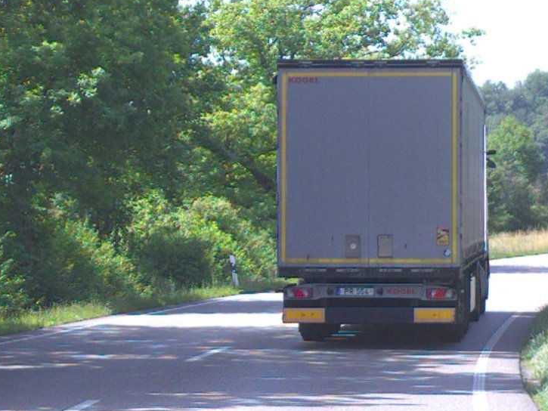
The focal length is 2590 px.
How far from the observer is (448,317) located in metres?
34.7

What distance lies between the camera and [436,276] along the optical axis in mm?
34657

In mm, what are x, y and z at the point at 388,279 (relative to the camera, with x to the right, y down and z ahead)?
(1703, 1086, 38241)

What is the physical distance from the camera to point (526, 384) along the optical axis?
2746 cm

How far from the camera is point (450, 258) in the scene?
1365 inches

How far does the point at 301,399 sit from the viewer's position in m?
24.7

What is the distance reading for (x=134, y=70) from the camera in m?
55.6

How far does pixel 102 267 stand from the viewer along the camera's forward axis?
2342 inches

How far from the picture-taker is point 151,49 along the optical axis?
172ft

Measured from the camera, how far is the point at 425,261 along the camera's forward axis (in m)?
34.6

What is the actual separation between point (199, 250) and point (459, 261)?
3573cm

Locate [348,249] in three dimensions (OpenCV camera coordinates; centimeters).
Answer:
(100, 59, 3471)

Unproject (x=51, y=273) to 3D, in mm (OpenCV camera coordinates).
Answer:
(-4557, 1395, 53225)
